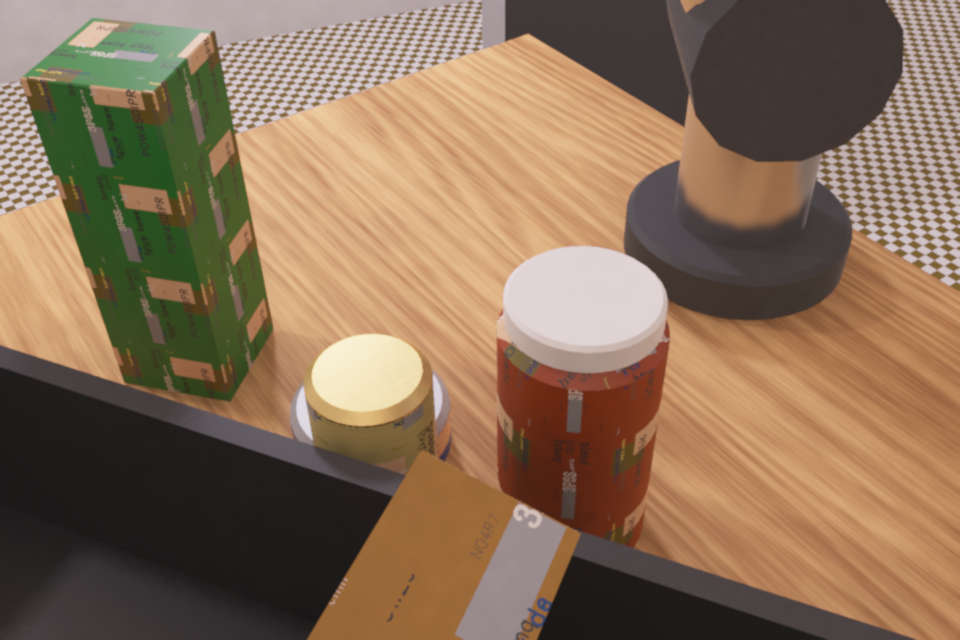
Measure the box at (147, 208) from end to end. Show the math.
Actual span ≈ 20.9 cm
Edge pixels: (110, 20), (184, 393)
Span in pixels = √((184 - 110)² + (393 - 20)²) = 380 px
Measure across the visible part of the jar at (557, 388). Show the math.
Actual span ≈ 7.1 cm
Edge pixels: (497, 380), (660, 404)
Span in pixels = √((660 - 497)² + (404 - 380)²) = 165 px
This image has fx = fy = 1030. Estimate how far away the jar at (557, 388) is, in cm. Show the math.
Distance = focal length × actual span / span in pixels = 1030 × 7.1 / 165 = 44.3 cm
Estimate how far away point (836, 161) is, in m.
2.289
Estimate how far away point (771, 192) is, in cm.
61.0
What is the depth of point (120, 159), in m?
0.492
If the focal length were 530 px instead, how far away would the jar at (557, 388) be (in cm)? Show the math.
Distance = focal length × actual span / span in pixels = 530 × 7.1 / 165 = 22.8 cm
